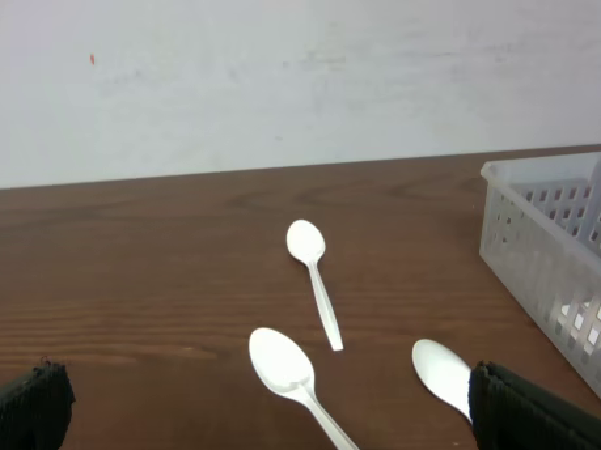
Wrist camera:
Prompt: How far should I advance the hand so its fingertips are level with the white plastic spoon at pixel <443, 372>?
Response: 14.7 cm.

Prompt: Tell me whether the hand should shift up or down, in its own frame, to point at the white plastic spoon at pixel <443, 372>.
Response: Down.

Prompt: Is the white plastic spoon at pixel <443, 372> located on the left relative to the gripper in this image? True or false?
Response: false

